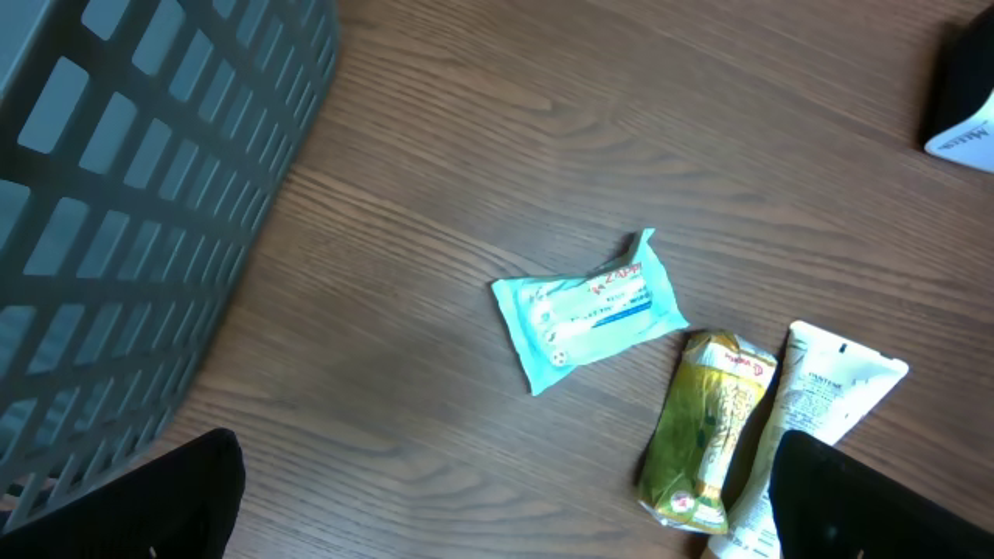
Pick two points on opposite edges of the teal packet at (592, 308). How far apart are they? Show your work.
Real span ≈ 12.3 cm
Opposite edges: (513, 339), (668, 280)
Span in pixels = sqrt((668 - 513)^2 + (339 - 280)^2) = 166 px
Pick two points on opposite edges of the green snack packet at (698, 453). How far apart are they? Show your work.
Real span ≈ 13.6 cm
Opposite edges: (677, 526), (733, 334)
Span in pixels = sqrt((733 - 677)^2 + (526 - 334)^2) = 200 px
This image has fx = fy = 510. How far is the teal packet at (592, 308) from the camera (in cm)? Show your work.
Depth = focal length * real span / span in pixels = 510 * 12.3 / 166 = 37.8 cm
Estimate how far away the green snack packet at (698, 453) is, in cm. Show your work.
Depth = focal length * real span / span in pixels = 510 * 13.6 / 200 = 34.7 cm
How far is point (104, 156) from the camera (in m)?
0.166
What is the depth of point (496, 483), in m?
0.369
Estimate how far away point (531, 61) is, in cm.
38.7
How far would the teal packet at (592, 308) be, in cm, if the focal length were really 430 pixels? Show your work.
Depth = focal length * real span / span in pixels = 430 * 12.3 / 166 = 31.9 cm
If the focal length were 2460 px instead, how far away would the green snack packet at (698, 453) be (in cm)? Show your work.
Depth = focal length * real span / span in pixels = 2460 * 13.6 / 200 = 167.3 cm
